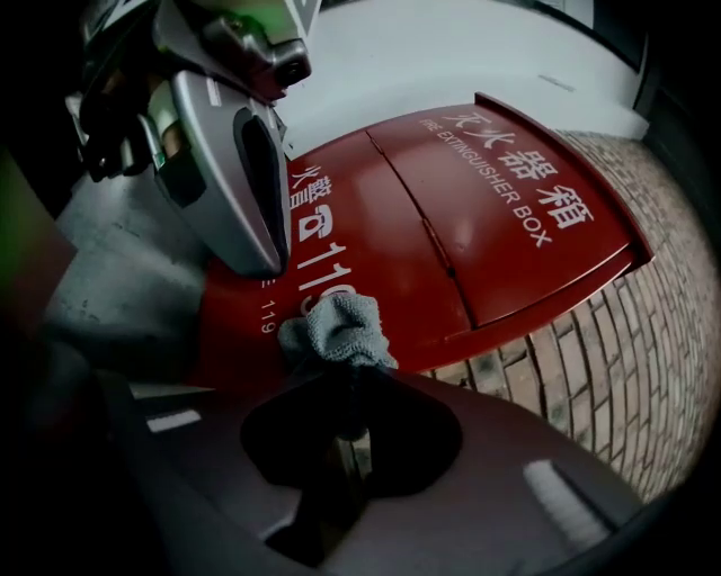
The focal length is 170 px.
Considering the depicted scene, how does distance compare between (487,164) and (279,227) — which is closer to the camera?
(279,227)

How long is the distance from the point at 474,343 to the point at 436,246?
0.073m

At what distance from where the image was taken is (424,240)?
0.412 ft

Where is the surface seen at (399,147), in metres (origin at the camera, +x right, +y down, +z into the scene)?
(0.051, -0.165, 0.174)

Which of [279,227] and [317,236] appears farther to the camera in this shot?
[317,236]

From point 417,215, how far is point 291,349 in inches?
5.79

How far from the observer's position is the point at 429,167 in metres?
0.149

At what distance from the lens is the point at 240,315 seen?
164 mm

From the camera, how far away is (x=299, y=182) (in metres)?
0.214

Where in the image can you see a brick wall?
[608,370]

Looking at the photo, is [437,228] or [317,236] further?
[317,236]

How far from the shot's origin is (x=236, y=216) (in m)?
0.055

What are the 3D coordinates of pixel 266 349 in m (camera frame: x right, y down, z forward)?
(-0.083, 0.061, 0.139)

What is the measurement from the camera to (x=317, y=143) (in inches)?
15.34

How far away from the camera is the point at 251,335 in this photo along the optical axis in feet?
0.490

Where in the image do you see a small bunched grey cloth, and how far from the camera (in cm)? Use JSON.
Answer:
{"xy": [337, 330], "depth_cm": 11.6}

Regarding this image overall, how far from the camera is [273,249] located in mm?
81

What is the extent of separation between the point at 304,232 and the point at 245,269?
0.352ft

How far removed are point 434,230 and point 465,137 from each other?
0.498 feet
